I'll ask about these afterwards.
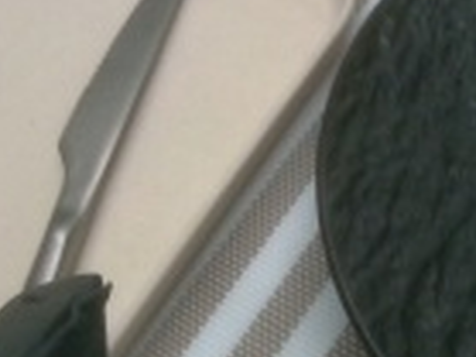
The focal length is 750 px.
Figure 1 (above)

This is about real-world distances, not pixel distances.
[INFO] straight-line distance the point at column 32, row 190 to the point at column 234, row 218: 3 inches
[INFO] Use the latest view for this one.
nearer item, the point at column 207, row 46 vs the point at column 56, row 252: The point at column 56, row 252
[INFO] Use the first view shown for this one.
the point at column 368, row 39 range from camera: 8 inches
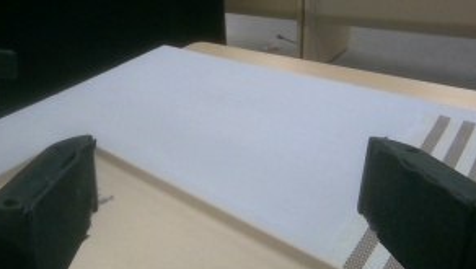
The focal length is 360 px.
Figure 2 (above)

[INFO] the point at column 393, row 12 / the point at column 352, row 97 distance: 49 inches
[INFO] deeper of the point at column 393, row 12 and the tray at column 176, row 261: The point at column 393, row 12
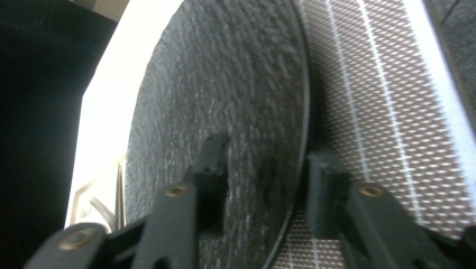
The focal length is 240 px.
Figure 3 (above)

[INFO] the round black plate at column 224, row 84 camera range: 6 inches
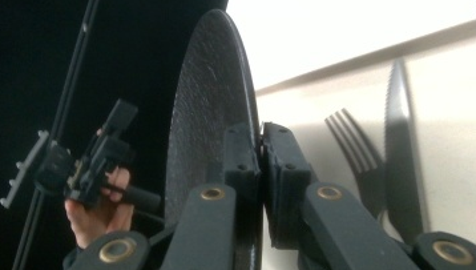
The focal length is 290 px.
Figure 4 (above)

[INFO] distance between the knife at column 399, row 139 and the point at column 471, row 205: 2 inches
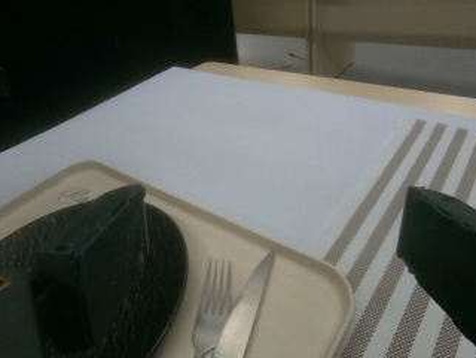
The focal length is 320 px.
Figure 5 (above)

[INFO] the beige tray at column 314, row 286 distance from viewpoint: 10 inches
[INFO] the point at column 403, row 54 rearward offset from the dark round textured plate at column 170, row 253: 81 inches
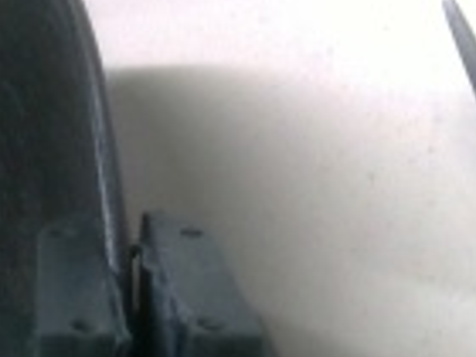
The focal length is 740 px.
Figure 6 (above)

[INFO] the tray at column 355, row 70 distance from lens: 6 inches
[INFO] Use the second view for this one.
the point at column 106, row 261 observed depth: 11 inches
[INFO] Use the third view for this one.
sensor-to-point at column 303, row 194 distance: 3 inches
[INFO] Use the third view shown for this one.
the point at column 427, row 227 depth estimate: 3 inches
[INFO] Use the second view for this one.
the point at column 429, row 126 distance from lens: 16 inches
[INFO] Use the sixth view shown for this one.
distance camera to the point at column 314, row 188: 6 inches
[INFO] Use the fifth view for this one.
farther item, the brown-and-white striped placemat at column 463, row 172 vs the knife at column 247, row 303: The brown-and-white striped placemat
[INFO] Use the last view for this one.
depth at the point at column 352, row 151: 6 inches
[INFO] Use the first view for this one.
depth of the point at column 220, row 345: 8 inches
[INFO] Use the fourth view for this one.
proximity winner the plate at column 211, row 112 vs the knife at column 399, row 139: The knife
